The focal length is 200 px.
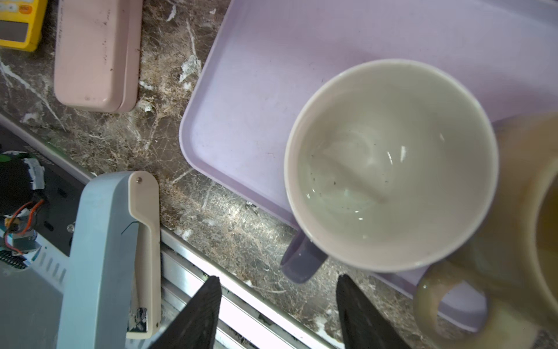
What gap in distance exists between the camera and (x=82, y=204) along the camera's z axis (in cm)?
16.3

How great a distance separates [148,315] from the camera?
0.189 metres

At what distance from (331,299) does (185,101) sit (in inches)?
8.94

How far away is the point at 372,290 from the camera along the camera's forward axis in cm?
17.0

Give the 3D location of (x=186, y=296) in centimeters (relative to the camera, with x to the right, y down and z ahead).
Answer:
(-9.4, 11.8, 20.2)

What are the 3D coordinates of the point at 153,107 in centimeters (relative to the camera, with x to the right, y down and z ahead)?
(-13.1, -6.6, 20.7)

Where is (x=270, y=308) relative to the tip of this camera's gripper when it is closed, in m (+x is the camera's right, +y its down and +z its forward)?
(-0.005, 0.069, 0.092)

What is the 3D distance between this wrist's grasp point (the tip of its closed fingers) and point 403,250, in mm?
62

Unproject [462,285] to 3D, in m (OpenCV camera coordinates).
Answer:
(0.147, 0.082, 0.154)

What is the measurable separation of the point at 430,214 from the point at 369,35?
14.7 centimetres

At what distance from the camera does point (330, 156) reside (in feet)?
0.528

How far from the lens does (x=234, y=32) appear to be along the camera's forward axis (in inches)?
7.30

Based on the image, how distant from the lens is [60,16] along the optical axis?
0.618 feet

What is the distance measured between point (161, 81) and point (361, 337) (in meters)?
0.250

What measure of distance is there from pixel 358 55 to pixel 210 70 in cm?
13.4

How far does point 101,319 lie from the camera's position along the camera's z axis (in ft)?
0.493

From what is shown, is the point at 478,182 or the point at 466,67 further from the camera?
the point at 466,67

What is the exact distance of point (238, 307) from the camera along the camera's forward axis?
0.192m

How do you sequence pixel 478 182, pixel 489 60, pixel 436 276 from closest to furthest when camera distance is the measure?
pixel 478 182, pixel 436 276, pixel 489 60

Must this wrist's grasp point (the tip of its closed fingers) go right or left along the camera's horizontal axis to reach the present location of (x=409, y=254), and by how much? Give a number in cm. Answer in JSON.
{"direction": "right", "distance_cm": 6.0}

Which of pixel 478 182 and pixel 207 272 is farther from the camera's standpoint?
pixel 207 272

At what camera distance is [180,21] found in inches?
7.92

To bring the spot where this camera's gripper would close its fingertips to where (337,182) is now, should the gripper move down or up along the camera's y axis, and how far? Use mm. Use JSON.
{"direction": "up", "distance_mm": 44}

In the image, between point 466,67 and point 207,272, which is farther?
point 207,272

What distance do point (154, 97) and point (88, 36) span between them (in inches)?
2.73

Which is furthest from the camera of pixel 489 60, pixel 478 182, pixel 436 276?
pixel 489 60
